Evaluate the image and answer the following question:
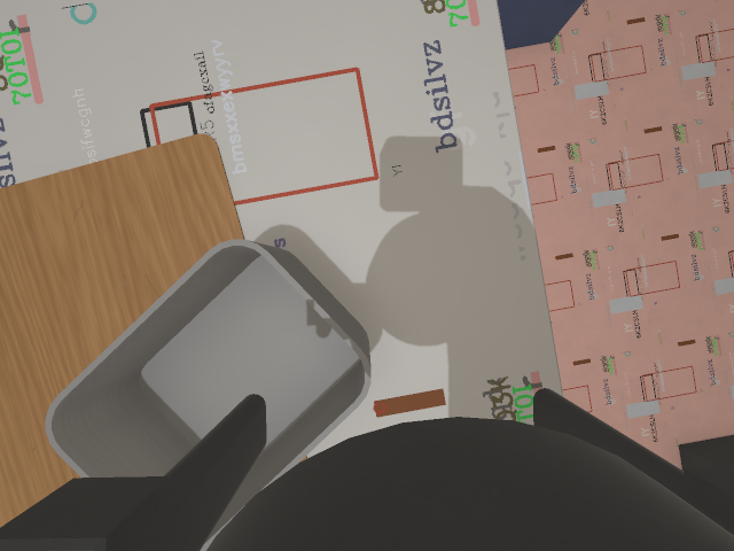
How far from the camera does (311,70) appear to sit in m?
0.22

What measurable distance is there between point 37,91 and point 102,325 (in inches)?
6.85

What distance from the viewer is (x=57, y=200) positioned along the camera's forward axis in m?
0.22

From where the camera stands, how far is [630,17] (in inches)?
36.14

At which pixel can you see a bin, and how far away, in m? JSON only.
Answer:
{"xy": [212, 367], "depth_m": 0.223}

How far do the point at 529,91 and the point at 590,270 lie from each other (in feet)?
1.85

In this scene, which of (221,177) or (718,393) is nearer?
(221,177)

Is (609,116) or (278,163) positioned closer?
(278,163)

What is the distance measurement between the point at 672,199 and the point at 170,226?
128.7cm

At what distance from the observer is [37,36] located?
0.22 m

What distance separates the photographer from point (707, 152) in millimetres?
929

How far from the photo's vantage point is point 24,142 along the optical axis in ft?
0.73

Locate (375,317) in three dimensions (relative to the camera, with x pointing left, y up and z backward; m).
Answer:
(-0.006, -0.031, -0.228)

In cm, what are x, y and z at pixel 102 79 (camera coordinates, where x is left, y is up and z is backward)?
(19.0, 14.0, -22.3)

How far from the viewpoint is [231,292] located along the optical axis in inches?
8.74

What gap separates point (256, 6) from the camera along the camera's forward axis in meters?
0.22

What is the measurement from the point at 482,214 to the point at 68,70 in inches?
12.41

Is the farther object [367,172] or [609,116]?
[609,116]
